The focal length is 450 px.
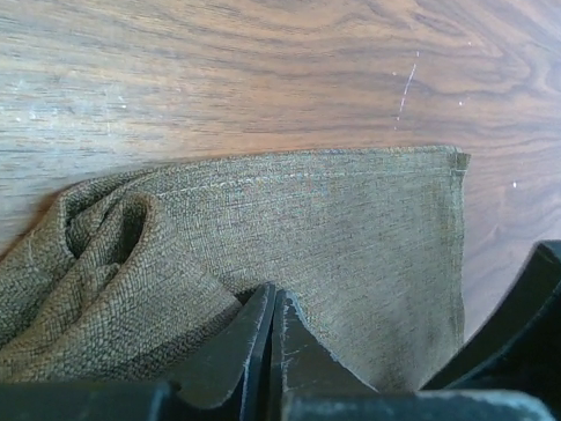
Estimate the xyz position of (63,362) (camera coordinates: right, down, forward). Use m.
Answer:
(-0.047, 0.033, 0.098)

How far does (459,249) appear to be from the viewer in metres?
0.261

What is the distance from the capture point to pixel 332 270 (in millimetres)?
180

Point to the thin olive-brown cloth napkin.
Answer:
(327, 224)

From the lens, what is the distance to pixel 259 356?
0.091 m

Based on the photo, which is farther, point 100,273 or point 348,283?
point 348,283

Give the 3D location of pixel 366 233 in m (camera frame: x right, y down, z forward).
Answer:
(0.037, 0.010, 0.195)

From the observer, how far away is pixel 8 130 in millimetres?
103

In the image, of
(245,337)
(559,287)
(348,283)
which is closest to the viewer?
(245,337)

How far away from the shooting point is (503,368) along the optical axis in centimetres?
16.4

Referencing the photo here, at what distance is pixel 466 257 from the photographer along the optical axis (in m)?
0.271

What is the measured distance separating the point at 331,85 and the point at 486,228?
174 millimetres

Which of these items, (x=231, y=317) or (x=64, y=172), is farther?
(x=231, y=317)

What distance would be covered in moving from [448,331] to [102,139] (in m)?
0.216

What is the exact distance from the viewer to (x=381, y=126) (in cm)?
20.2

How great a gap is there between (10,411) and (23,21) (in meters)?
0.099

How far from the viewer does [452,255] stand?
255 mm

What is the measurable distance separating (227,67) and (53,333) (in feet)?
0.295
